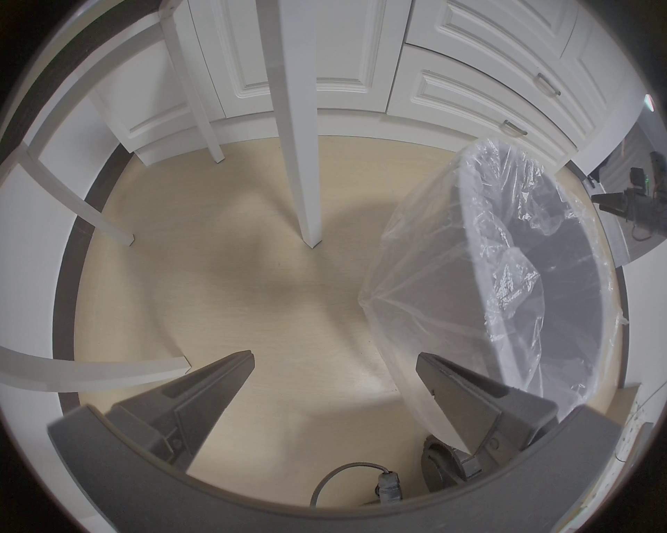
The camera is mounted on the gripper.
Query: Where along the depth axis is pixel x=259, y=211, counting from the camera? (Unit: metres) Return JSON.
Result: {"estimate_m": 0.345}
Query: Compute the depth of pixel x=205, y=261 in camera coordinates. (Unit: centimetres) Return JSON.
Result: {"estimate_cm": 30.7}
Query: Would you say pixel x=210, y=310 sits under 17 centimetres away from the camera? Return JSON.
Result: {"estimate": false}
